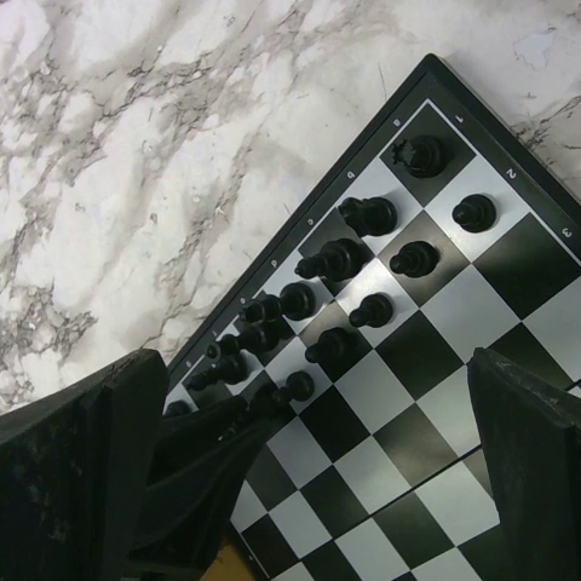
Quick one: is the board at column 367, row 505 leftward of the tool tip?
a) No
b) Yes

a

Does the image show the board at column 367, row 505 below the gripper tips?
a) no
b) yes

b

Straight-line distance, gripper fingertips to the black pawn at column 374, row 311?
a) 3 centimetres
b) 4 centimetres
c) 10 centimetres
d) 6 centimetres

c

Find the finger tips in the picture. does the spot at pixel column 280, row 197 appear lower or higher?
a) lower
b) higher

b

